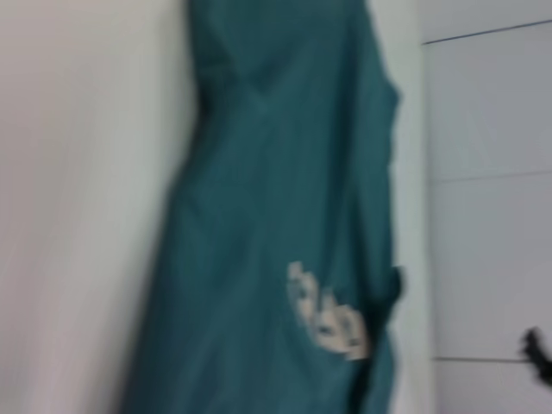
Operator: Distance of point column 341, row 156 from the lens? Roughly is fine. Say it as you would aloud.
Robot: Forty-nine centimetres
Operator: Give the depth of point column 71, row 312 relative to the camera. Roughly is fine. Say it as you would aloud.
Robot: Eighteen centimetres
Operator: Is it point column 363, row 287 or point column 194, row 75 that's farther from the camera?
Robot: Point column 363, row 287
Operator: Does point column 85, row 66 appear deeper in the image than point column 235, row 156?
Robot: No
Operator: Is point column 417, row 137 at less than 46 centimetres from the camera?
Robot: No
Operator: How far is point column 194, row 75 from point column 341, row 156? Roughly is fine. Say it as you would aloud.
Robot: Twenty-four centimetres
